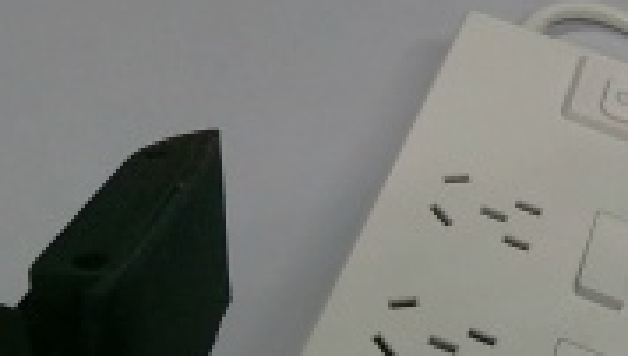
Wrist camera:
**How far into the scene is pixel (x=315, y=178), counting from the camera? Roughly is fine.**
26 cm.

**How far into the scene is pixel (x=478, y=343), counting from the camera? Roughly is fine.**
20 cm.

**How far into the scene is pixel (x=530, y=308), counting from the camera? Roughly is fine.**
21 cm.

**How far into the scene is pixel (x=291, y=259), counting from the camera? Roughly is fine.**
24 cm.

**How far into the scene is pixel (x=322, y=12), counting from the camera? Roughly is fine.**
30 cm.

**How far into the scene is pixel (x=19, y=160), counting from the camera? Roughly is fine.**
26 cm.

